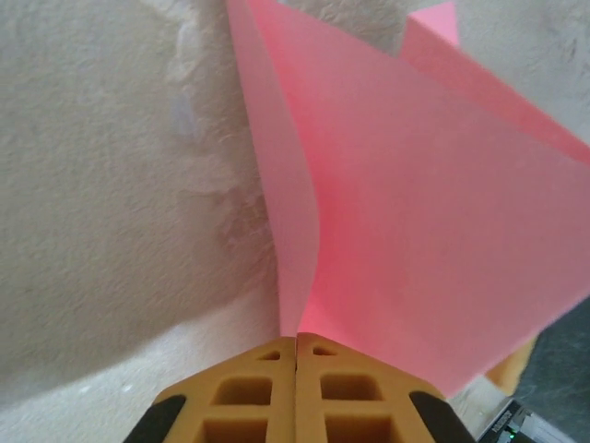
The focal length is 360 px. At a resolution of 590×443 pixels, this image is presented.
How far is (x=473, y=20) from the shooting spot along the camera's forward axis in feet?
0.465

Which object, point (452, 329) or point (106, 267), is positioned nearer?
point (106, 267)

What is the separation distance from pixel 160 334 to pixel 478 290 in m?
0.085

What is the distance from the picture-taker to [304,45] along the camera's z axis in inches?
3.53

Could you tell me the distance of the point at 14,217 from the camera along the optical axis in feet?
0.219

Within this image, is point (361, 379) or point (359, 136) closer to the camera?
point (361, 379)

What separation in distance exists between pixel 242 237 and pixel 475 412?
358mm

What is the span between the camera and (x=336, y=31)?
0.092 meters

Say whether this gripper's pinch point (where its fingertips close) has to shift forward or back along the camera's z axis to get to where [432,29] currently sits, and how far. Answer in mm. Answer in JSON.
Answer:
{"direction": "forward", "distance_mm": 33}

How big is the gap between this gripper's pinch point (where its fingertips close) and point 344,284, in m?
0.028

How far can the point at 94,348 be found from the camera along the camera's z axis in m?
0.085

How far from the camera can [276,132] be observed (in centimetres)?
9.6

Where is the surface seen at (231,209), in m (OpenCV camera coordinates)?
(-0.016, -0.003, 0.097)

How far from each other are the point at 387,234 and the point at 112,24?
0.267 ft

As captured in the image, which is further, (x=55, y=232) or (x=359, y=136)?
(x=359, y=136)

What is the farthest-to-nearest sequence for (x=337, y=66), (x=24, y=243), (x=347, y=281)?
(x=347, y=281) > (x=337, y=66) > (x=24, y=243)

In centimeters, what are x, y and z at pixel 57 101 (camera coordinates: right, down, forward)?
(-4.3, -2.2, 6.6)

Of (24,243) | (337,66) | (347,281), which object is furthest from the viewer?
(347,281)

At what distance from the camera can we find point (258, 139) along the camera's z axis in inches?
3.73

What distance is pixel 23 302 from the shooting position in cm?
7.2

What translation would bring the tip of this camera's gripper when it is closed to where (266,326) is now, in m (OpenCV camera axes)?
(-0.009, 0.002, 0.027)

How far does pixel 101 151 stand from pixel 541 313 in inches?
4.35

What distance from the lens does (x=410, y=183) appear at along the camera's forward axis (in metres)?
0.095

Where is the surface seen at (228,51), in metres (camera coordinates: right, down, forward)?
(-0.015, -0.039, 0.083)

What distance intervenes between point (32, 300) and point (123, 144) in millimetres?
37

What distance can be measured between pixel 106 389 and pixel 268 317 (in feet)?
0.165

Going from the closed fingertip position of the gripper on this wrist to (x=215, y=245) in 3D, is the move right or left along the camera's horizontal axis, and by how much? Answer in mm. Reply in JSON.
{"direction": "left", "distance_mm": 21}
